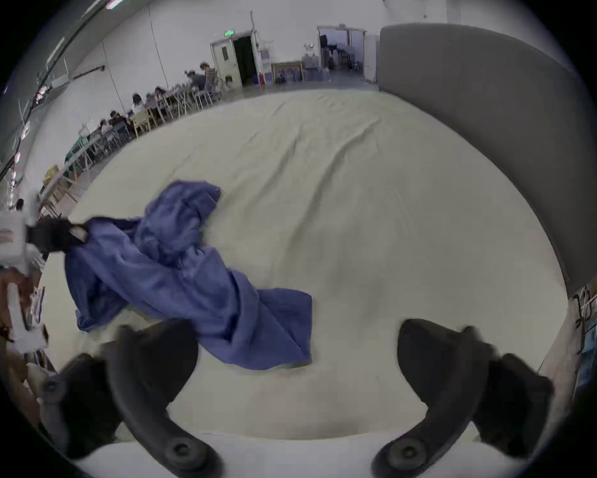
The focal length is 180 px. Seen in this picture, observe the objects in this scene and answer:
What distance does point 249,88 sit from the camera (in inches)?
180.71

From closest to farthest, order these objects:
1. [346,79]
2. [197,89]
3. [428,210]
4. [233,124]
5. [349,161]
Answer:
[428,210], [349,161], [233,124], [197,89], [346,79]

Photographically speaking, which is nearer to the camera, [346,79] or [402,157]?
[402,157]

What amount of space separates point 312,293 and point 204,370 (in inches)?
5.75

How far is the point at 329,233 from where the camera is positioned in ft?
0.765

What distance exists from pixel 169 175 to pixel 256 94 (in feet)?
15.991

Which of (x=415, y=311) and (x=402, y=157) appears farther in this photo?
(x=402, y=157)

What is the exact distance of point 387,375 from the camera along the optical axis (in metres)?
0.131

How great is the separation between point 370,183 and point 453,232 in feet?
0.523

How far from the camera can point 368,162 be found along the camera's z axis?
0.325 meters

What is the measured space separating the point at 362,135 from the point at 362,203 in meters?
0.265

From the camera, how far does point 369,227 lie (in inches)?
9.16

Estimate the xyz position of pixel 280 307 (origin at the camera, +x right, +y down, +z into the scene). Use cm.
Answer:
(-1.8, 6.8, 17.4)

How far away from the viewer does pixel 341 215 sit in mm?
249

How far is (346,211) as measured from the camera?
0.253 meters

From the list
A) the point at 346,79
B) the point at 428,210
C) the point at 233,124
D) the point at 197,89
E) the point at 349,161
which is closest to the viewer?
the point at 428,210

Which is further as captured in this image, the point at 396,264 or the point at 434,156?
the point at 434,156

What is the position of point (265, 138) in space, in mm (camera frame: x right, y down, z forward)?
(-86, -261, 427)

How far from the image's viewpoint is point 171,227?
22.0 centimetres

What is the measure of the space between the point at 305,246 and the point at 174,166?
0.449 meters

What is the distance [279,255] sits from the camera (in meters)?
0.220

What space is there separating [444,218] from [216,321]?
33.9 centimetres

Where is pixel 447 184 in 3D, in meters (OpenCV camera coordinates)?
(0.300, -0.109, 0.278)
